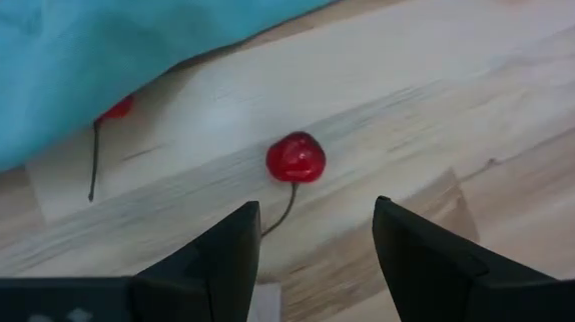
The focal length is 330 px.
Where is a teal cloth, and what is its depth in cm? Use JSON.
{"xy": [84, 34], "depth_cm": 10.6}
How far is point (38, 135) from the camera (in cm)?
10.9
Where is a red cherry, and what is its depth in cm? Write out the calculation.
Location: (296, 157)
Edges: (266, 157), (325, 157)
Apparent size = 325 - 266 = 59 px
True size: about 2.7 cm
Distance = focal length * true size / apparent size = 330 * 2.7 / 59 = 15.1 cm
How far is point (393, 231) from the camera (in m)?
0.088
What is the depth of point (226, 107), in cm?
15.7
